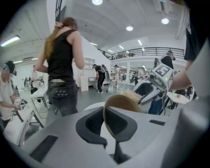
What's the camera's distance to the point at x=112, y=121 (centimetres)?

about 7.7 cm

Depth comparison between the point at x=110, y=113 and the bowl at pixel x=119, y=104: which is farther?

the bowl at pixel x=119, y=104

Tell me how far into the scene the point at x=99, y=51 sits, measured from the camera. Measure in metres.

about 3.408 m

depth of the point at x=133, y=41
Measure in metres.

about 4.425 m

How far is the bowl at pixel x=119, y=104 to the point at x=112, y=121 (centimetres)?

about 6.9 cm

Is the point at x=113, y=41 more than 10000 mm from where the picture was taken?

no

